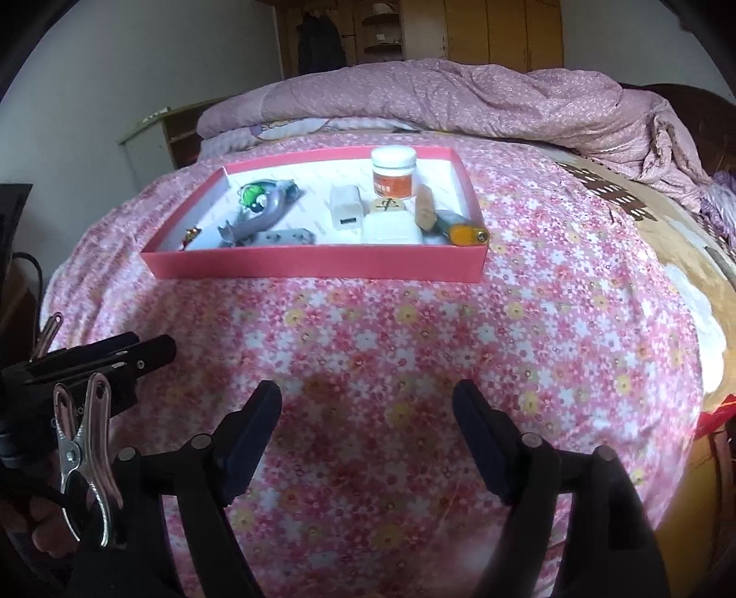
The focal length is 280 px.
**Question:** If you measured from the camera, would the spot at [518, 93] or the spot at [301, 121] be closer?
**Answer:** spot at [518, 93]

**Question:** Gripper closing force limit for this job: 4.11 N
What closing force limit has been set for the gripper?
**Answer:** The gripper's closing force limit is 4.11 N.

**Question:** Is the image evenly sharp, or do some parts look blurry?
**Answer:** It's a bit soft overall, and some of the small items look blurry.

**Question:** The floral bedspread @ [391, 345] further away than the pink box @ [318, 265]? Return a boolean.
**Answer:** False

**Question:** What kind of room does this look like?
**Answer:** A bedroom

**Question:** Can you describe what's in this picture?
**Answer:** A black gripper faces a shallow pink box with a white-lidded jar and other small items in it, set on pink flowered fabric, with rumpled bedding and wooden cupboards behind.

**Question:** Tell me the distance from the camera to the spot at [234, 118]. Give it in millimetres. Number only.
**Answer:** 669

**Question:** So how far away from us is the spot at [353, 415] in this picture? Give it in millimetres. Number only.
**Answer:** 134

